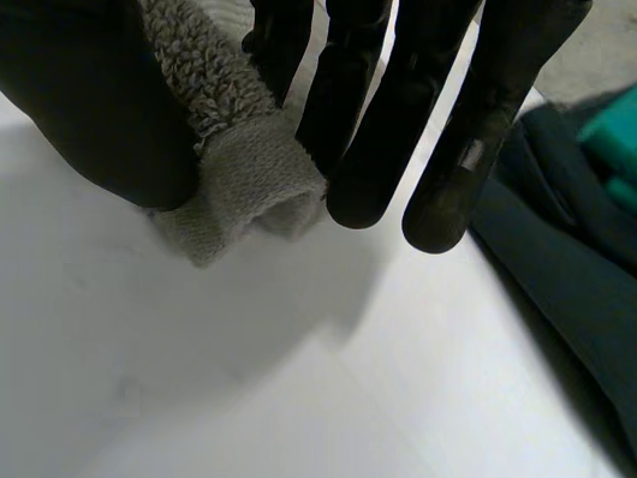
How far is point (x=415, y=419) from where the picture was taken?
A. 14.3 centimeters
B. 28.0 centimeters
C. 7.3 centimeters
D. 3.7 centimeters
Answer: A
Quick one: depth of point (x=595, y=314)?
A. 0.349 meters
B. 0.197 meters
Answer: B
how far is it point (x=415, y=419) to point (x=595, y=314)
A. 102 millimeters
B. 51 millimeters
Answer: A
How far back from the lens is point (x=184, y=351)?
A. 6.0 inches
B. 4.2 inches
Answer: B
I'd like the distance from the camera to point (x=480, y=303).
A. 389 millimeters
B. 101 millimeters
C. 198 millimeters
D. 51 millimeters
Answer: C
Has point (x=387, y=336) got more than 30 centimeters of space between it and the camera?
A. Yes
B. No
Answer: B
